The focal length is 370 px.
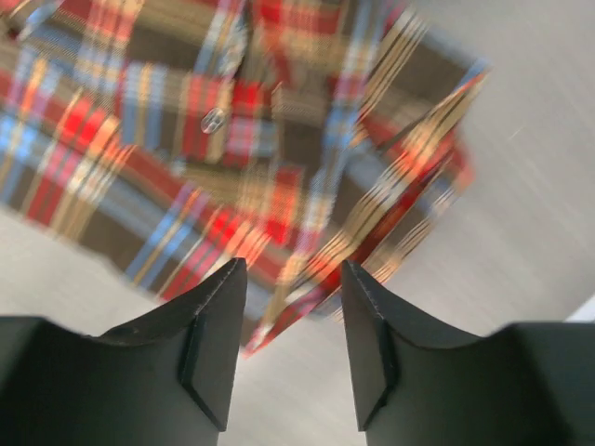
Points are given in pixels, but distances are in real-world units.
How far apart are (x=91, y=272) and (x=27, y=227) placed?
56 millimetres

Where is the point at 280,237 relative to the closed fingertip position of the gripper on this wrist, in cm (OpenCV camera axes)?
(-1.2, -0.7, 13.3)

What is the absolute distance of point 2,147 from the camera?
0.792 feet

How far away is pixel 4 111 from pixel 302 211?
0.21 metres

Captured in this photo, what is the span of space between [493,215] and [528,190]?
0.04m

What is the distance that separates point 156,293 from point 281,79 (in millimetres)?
189

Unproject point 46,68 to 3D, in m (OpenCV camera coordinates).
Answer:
(-0.159, -0.097, 0.226)

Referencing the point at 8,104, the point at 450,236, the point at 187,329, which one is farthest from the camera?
the point at 450,236

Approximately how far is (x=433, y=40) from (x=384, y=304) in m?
0.24

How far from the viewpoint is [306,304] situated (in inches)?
11.15

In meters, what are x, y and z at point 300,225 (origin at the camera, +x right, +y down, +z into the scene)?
(0.001, 0.002, 0.281)

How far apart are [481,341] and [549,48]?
0.34 meters

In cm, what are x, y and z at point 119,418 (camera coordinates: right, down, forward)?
(-2.6, 2.9, 5.3)

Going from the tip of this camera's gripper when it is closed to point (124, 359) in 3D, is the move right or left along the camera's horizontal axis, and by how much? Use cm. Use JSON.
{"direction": "left", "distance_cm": 2.0}

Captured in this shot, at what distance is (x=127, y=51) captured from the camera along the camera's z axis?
0.23m

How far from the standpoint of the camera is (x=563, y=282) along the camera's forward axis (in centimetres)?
33.5

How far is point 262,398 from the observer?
32.9 cm

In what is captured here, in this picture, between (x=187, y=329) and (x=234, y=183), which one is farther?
(x=234, y=183)

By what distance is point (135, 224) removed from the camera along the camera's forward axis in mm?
270

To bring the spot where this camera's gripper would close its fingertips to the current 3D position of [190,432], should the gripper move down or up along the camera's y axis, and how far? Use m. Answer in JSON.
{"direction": "down", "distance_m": 0.030}

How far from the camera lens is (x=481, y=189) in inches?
11.94

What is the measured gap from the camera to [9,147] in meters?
0.24

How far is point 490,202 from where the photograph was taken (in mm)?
307

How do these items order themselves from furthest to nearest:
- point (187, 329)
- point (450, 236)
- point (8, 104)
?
point (450, 236)
point (8, 104)
point (187, 329)

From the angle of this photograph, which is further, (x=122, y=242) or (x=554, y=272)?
(x=554, y=272)

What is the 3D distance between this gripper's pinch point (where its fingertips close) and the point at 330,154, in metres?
0.13
